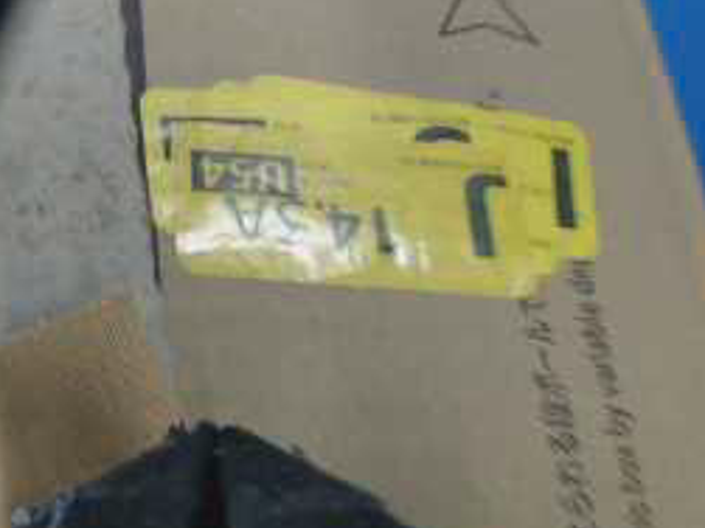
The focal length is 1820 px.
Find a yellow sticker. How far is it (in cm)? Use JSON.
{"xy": [282, 181], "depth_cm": 23.2}
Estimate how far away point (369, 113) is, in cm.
24.1
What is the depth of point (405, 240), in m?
0.230
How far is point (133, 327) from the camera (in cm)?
21.3
